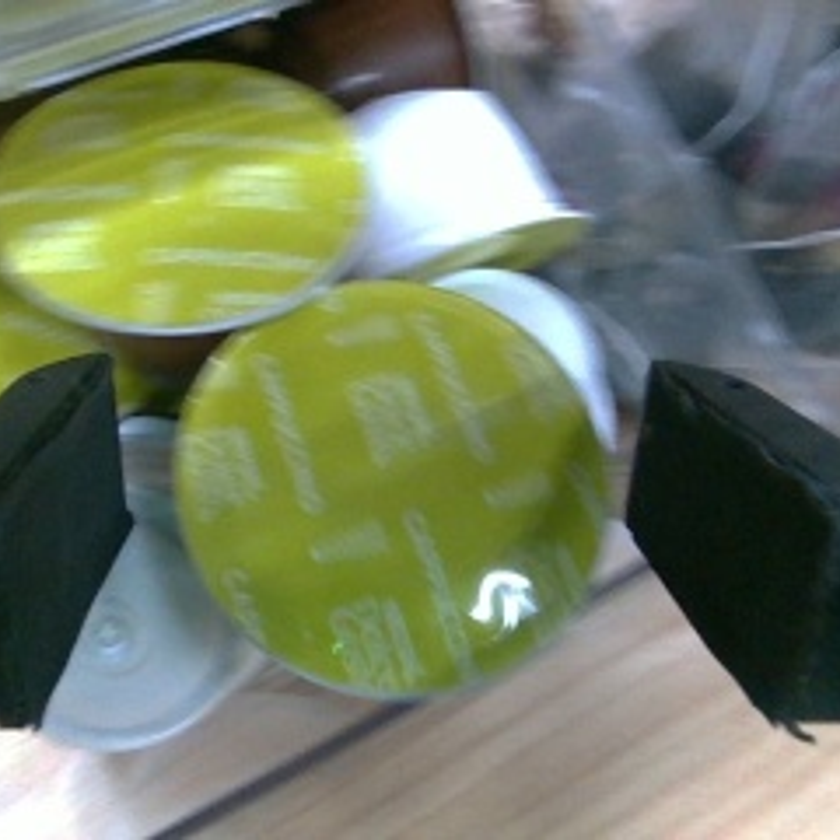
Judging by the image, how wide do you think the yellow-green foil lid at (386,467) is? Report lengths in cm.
5.3 centimetres
